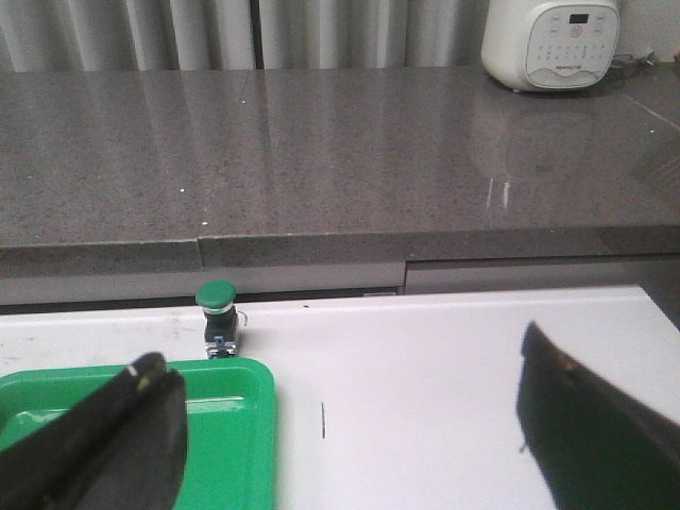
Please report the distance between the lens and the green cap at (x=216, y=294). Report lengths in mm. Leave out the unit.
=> 507
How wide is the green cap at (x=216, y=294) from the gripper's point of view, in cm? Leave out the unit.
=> 3.8
